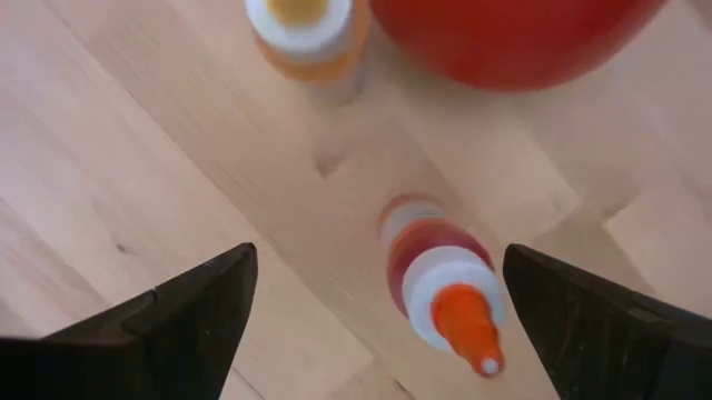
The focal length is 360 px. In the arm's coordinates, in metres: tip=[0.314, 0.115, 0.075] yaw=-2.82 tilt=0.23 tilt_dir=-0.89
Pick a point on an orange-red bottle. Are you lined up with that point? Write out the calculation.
Orange-red bottle: pixel (445, 282)
Going straight down, the gripper lands at: (387, 221)
Offset right in the image ≈ 0.014 m
Offset up in the image ≈ -0.002 m
Image right, in the arm's axes = (cos(yaw), sin(yaw)) = (cos(-2.82), sin(-2.82)) = (-0.949, -0.316)
Image up, in the arm's axes = (-sin(yaw), cos(yaw)) = (0.316, -0.949)
Move = offset right × image right + offset up × image up = 0.014 × (-0.949, -0.316) + (-0.002) × (0.316, -0.949) = (-0.014, -0.003) m
Goal = tip + move = (0.314, 0.115) + (-0.014, -0.003) = (0.300, 0.112) m
Distance to move = √((-0.014)² + (-0.003)²) = 0.014 m
Lined up (within 0.02 m)? 0.014 < 0.02, so yes
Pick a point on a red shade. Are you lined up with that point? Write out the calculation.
Red shade: pixel (512, 39)
Going straight down, the gripper lands at: (387, 221)
Offset right in the image ≈ 0.039 m
Offset up in the image ≈ 0.068 m
Image right, in the arm's axes = (cos(yaw), sin(yaw)) = (cos(-2.82), sin(-2.82)) = (-0.949, -0.316)
Image up, in the arm's axes = (-sin(yaw), cos(yaw)) = (0.316, -0.949)
Move = offset right × image right + offset up × image up = 0.039 × (-0.949, -0.316) + 0.068 × (0.316, -0.949) = (-0.016, -0.077) m
Goal = tip + move = (0.314, 0.115) + (-0.016, -0.077) = (0.298, 0.038) m
Distance to move = √((-0.016)² + (-0.077)²) = 0.079 m
Lined up (within 0.02 m)? 0.079 ≥ 0.02, so no
